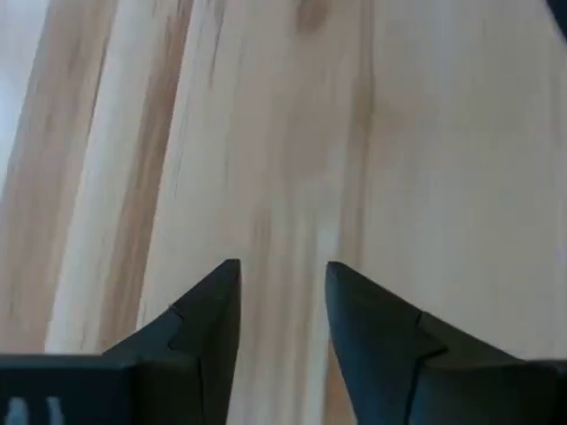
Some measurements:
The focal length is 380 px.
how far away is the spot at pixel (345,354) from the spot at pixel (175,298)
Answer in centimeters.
approximately 9.5 centimeters
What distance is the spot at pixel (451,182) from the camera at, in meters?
approximately 0.167 meters
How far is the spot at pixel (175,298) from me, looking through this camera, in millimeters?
approximately 164 millimeters
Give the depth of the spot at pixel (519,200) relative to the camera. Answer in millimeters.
approximately 164 millimeters
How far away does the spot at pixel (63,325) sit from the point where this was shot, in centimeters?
approximately 16.4 centimeters
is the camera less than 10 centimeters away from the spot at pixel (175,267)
nope
